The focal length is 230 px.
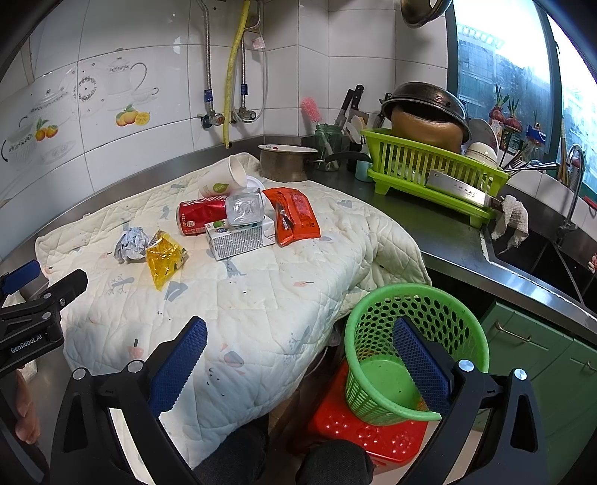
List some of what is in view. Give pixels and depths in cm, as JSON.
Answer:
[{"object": "green basket", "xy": [381, 371], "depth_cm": 49.4}]

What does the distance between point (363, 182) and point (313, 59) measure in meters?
0.519

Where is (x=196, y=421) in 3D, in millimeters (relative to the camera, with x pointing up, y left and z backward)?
(-162, 97, -162)

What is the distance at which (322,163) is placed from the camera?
765 mm

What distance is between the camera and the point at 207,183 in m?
0.403

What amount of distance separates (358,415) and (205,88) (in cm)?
94.2

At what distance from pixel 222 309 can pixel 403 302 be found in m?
0.347

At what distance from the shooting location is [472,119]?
0.486 meters

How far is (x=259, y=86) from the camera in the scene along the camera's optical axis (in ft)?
2.179

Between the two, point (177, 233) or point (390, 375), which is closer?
point (177, 233)

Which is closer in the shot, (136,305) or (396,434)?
(136,305)

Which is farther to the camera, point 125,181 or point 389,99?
point 389,99

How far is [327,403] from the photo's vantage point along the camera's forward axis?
442 millimetres

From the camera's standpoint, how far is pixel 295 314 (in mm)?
278

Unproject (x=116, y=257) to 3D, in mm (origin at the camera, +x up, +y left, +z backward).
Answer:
(-7, 333, -327)

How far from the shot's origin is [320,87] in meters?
0.722

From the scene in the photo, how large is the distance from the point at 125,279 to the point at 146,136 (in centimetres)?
39.2

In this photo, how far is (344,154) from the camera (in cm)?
59.4
